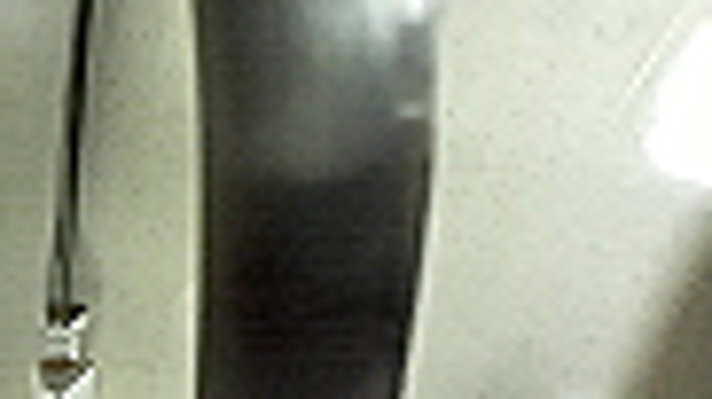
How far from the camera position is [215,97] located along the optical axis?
114 millimetres

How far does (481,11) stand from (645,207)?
0.248 meters

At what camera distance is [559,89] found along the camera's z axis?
688 millimetres

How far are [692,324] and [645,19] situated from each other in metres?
0.303

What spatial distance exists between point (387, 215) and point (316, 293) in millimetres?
18

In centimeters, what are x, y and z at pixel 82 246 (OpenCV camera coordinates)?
(-31.9, 5.5, 81.5)

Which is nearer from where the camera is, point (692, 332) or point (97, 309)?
point (692, 332)

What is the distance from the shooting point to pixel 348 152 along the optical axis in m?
0.112

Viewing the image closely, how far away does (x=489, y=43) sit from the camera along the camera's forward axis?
692 mm

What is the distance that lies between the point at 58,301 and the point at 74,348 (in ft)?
0.193

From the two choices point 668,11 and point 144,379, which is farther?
point 144,379

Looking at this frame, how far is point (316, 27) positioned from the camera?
11.3cm

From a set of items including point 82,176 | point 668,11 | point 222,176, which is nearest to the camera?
point 222,176

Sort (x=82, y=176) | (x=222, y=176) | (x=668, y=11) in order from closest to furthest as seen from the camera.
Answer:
(x=222, y=176) → (x=668, y=11) → (x=82, y=176)

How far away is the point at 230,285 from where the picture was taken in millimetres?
117

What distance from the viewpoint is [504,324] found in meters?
0.763

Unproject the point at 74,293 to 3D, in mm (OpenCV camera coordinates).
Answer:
(-334, 111, 829)

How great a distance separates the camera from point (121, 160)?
31.35 inches

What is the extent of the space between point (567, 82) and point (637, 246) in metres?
0.178

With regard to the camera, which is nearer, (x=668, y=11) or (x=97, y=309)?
(x=668, y=11)

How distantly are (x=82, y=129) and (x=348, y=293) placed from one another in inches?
28.96

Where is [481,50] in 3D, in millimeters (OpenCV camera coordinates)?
(122, -146, 696)

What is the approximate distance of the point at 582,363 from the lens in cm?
75.2
